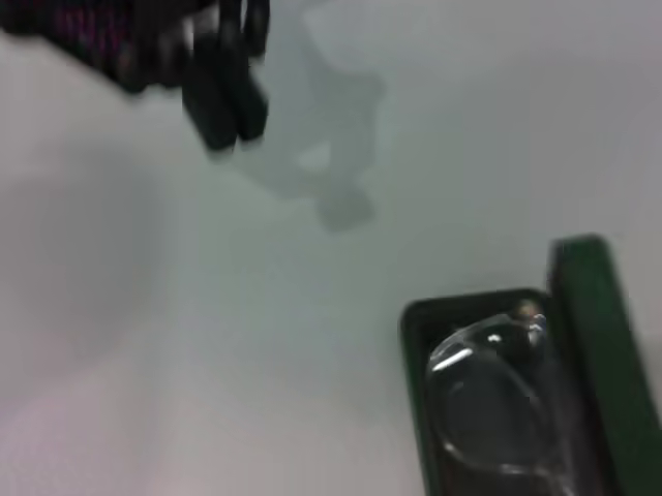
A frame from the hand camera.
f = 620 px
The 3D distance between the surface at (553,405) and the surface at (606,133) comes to 0.138 m.
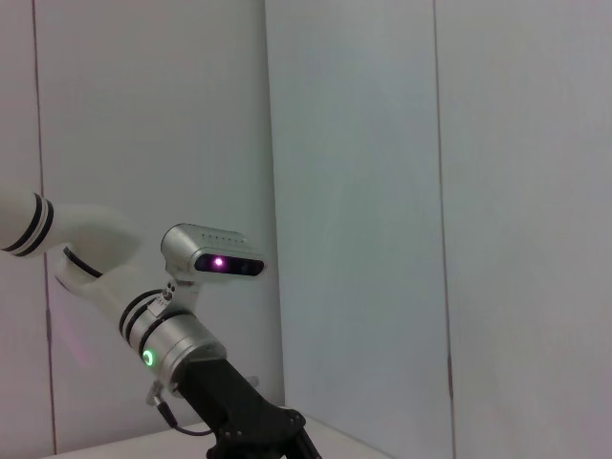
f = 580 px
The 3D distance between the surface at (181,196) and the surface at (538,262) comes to 0.574 m.
